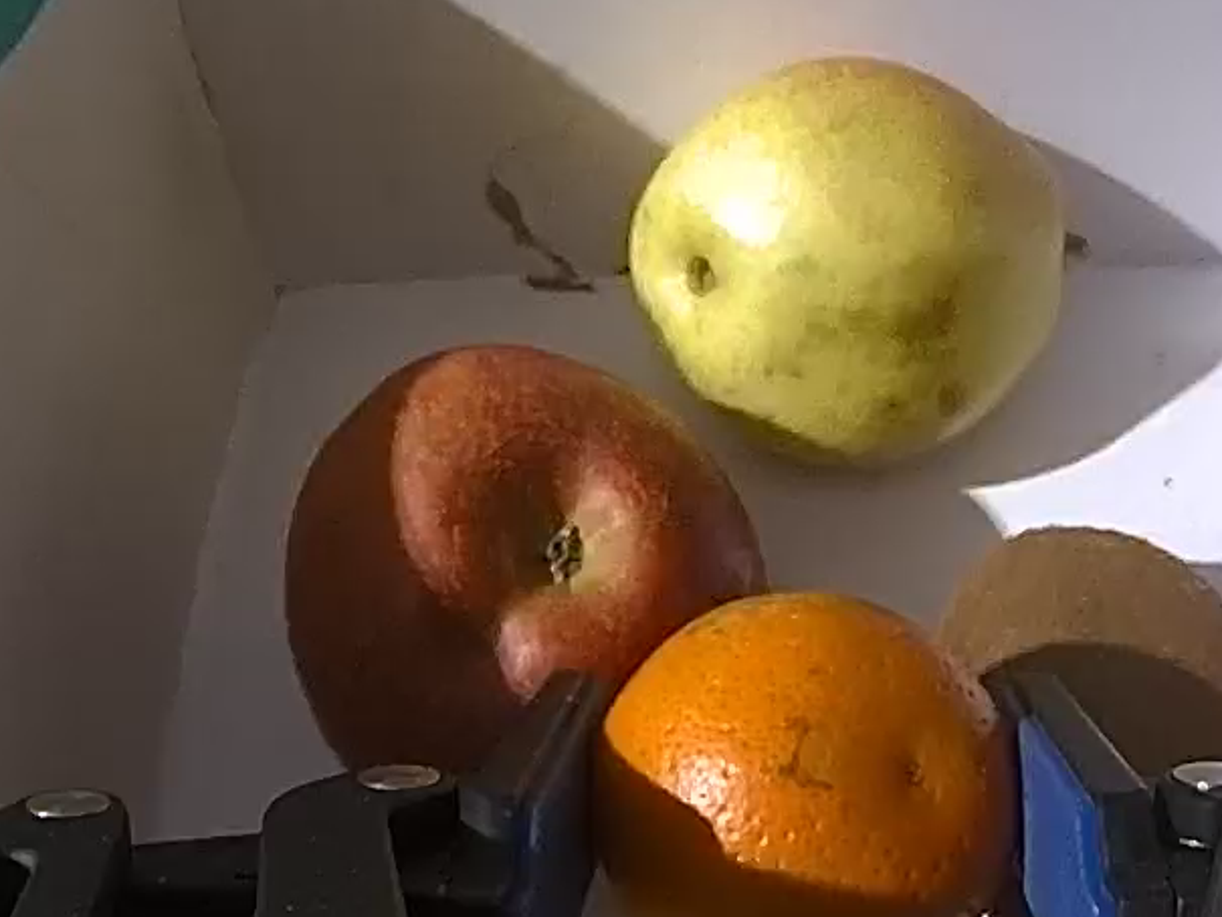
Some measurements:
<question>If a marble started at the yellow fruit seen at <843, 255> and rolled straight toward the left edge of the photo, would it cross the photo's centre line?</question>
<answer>yes</answer>
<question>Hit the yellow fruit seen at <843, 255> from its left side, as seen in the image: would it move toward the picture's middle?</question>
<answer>no</answer>
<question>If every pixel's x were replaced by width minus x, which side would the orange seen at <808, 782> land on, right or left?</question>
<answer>left</answer>
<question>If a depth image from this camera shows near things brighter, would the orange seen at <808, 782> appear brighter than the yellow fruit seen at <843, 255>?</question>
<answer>yes</answer>
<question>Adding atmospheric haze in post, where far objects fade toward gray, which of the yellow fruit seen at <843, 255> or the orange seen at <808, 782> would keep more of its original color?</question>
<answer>the orange</answer>
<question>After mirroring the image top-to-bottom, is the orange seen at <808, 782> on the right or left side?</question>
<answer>right</answer>
